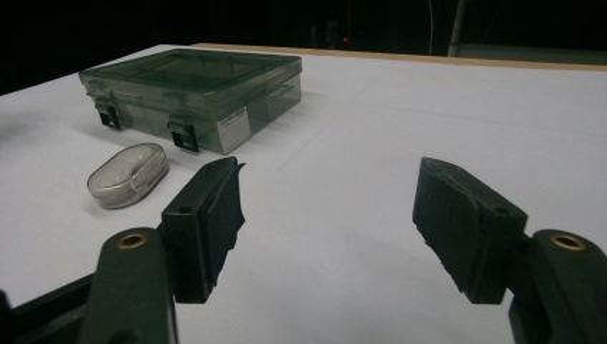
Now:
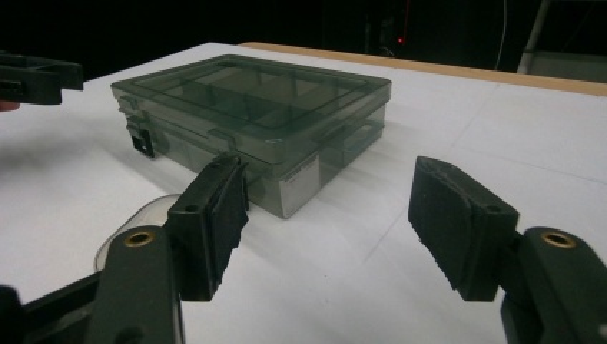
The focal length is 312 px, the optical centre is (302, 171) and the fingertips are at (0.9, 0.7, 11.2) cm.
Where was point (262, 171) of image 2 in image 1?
[204, 117]
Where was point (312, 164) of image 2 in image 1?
[242, 114]
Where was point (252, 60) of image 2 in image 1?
[197, 51]
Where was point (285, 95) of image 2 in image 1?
[224, 73]
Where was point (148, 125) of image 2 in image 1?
[113, 102]
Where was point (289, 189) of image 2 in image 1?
[225, 131]
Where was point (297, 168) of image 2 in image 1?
[230, 116]
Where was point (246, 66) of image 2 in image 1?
[193, 56]
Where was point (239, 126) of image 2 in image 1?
[186, 88]
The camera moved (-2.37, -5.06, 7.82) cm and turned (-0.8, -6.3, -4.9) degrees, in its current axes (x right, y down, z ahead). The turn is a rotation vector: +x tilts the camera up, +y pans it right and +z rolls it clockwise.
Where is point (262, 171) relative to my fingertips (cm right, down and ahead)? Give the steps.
In image 1: (204, 117)
Lens distortion: small
Corrected for the turn = (204, 117) rotated by (0.8, 6.3, 4.9) degrees = (245, 107)
Shift in y = 107 - 171 = -64 px
Pixels from centre = 107 - 171 = -64 px
Depth = (focal length * move down - pixels from centre * move ahead) / shift = (312 * (-5.06) - (-64) * 7.82) / (-64) = (-1578.72 - (-500.48)) / (-64) = -1078.24 / (-64) = 16.8 cm
Right of the camera = (x - centre x) * depth / focal length = (262 - 302) * 16.8 / 312 = -2.2 cm
Down from the camera = (y - centre y) * depth / focal length = (171 - 171) * 16.8 / 312 = 0.0 cm
Offset = (right, down, depth) - fingertips = (-2.2, 0.0, 16.8) - (0.9, 0.7, 11.2) = (-3.1, -0.7, 5.6) cm
Between the fingers? no
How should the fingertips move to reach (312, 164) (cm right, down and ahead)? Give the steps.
In image 1: (242, 114)
Lens distortion: small
Corrected for the turn = (242, 114) rotated by (0.8, 6.3, 4.9) degrees = (282, 107)
Shift in y = 107 - 164 = -57 px
Pixels from centre = 107 - 171 = -64 px
Depth = (focal length * move down - pixels from centre * move ahead) / shift = (312 * (-5.06) - (-64) * 7.82) / (-57) = (-1578.72 - (-500.48)) / (-57) = -1078.24 / (-57) = 18.9 cm
Right of the camera = (x - centre x) * depth / focal length = (312 - 302) * 18.9 / 312 = 0.6 cm
Down from the camera = (y - centre y) * depth / focal length = (164 - 171) * 18.9 / 312 = -0.4 cm
Offset = (right, down, depth) - fingertips = (0.6, -0.4, 18.9) - (0.9, 0.7, 11.2) = (-0.3, -1.1, 7.7) cm
Between the fingers? no
